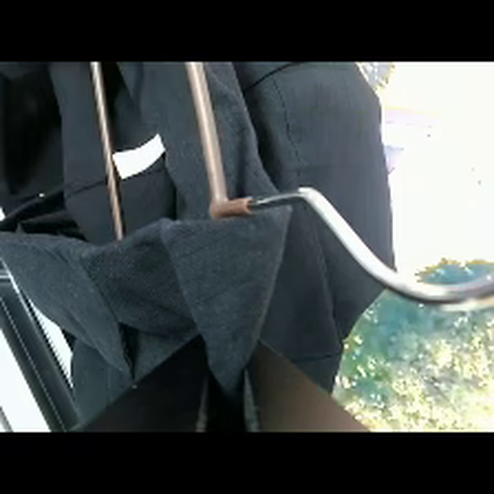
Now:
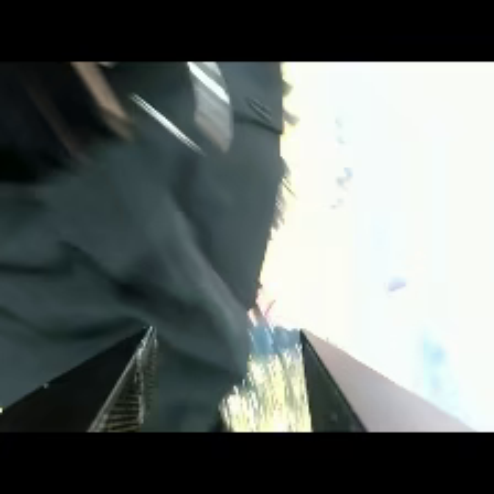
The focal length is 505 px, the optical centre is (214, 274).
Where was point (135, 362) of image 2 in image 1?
on the gripper
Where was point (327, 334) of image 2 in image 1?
[483, 231]
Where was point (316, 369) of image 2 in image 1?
on the gripper
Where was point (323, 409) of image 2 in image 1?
on the gripper
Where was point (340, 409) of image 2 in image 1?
on the gripper
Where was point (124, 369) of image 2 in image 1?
on the gripper
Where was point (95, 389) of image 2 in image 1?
on the gripper
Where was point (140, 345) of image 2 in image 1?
on the gripper
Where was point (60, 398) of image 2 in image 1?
on the gripper
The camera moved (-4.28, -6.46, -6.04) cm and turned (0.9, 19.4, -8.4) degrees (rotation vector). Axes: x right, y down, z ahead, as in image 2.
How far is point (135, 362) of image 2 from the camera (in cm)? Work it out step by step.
Match in image 1: it moves with the camera, so can't triangulate
Depth ≈ 16.5 cm
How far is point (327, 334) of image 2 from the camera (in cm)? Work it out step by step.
Match in image 1: (483, 231)
Lens distortion: small
Without the rotation = (483, 231) rotated by (-0.9, -19.4, 8.4) degrees = (294, 267)
Parallax in y = 267 - 334 = -67 px
Pixels from centre = 267 - 274 = -7 px
Depth = (focal length * move down - pixels from centre * move ahead) / parallax = (505 * (-6.46) - (-7) * (-6.04)) / (-67) = (-3262.3 - 42.28) / (-67) = -3304.58 / (-67) = 49.3 cm
